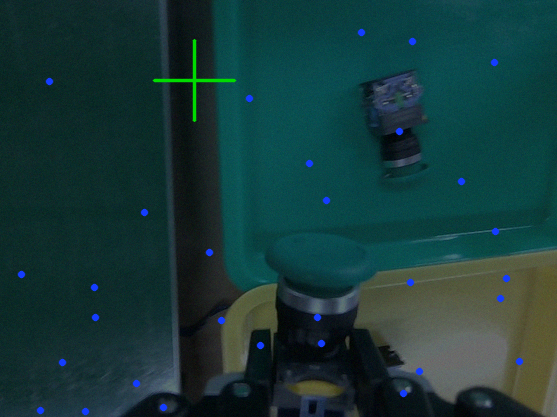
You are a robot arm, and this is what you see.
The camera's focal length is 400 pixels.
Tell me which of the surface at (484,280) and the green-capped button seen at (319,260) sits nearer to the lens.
the green-capped button seen at (319,260)

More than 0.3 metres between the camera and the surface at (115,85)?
no

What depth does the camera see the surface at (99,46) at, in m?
0.198 metres

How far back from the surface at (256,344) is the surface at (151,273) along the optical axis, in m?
0.093 metres

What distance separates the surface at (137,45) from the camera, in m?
0.202 metres

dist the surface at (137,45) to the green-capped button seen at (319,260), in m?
0.147 metres

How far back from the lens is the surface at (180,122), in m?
0.283 metres

